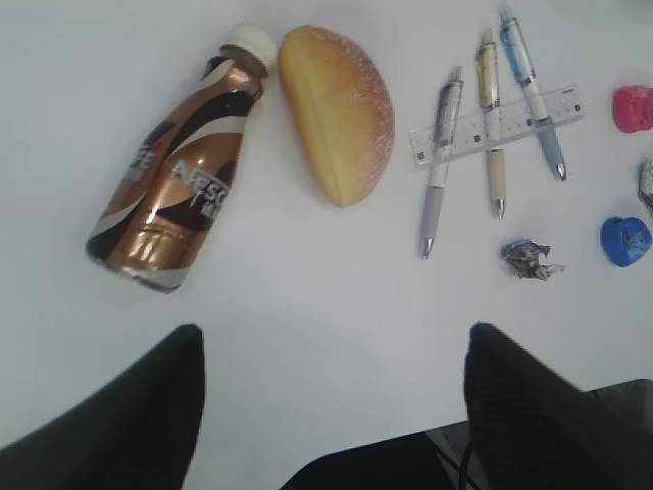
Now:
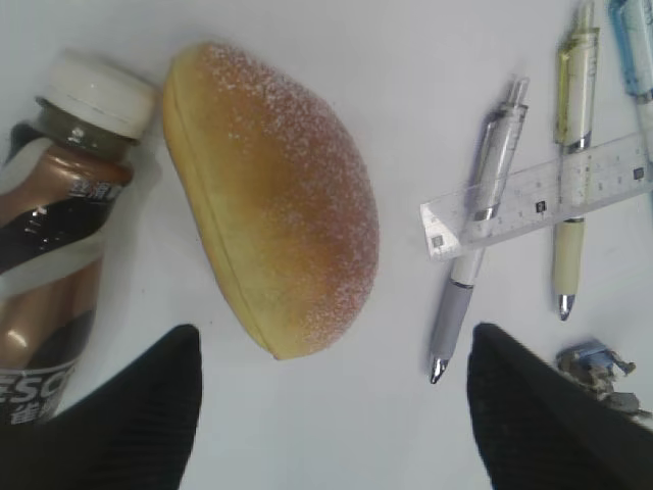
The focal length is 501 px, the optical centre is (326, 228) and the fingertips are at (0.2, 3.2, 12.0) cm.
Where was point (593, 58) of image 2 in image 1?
[494, 57]
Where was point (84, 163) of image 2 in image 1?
[248, 75]
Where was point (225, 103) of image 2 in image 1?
[321, 44]
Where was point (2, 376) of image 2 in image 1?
[205, 176]
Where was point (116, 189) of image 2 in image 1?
[257, 95]
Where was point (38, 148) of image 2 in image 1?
[228, 63]
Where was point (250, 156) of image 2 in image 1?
[334, 66]
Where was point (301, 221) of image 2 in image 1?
[360, 97]
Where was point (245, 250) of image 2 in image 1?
[330, 116]
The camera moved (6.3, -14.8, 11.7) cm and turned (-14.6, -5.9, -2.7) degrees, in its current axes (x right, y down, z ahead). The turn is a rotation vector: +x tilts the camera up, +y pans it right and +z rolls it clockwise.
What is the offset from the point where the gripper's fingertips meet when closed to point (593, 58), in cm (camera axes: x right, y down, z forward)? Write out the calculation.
In image 1: (494, 57)
Lens distortion: small
With the camera's turn undone = (494, 57) rotated by (14.6, 5.9, 2.7) degrees = (595, -104)
Parallax in y = -104 - 58 = -162 px
Pixels from centre = -104 - 228 = -332 px
Depth = (focal length · move down - pixels from centre · move ahead) / parallax = (501 · (-14.8) - (-332) · 11.7) / (-162) = (-7414.8 - (-3884.4)) / (-162) = -3530.4 / (-162) = 21.8 cm
Right of the camera ≈ 11.5 cm
Down from the camera ≈ -7.3 cm
Offset = (right, down, depth) - fingertips = (11.5, -7.3, 21.8) - (0.2, 3.2, 12.0) = (11.3, -10.5, 9.8) cm
Between the fingers? no
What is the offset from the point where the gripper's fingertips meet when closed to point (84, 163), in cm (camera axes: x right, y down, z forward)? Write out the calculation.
In image 1: (248, 75)
Lens distortion: small
With the camera's turn undone = (248, 75) rotated by (14.6, 5.9, 2.7) degrees = (305, -80)
Parallax in y = -80 - 163 = -243 px
Pixels from centre = -80 - 228 = -308 px
Depth = (focal length · move down - pixels from centre · move ahead) / parallax = (501 · (-14.8) - (-308) · 11.7) / (-243) = (-7414.8 - (-3603.6)) / (-243) = -3811.2 / (-243) = 15.7 cm
Right of the camera = (x - centre x) · depth / focal length = (84 - 326) · 15.7 / 501 = -7.6 cm
Down from the camera = (y - centre y) · depth / focal length = (163 - 228) · 15.7 / 501 = -2.0 cm
Offset = (right, down, depth) - fingertips = (-7.6, -2.0, 15.7) - (0.2, 3.2, 12.0) = (-7.8, -5.2, 3.7) cm
Between the fingers? no
